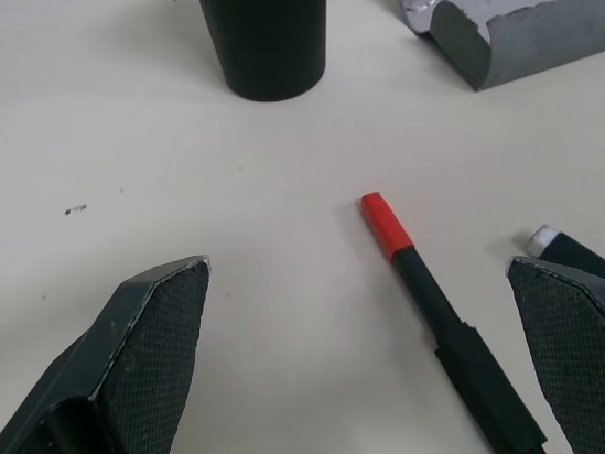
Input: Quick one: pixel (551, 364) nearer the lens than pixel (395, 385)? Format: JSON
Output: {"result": true}
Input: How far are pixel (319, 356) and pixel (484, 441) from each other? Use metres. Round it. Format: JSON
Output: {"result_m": 0.06}
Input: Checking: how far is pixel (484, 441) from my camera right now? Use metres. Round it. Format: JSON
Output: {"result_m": 0.13}
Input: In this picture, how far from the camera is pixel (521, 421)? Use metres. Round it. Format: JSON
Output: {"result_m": 0.13}
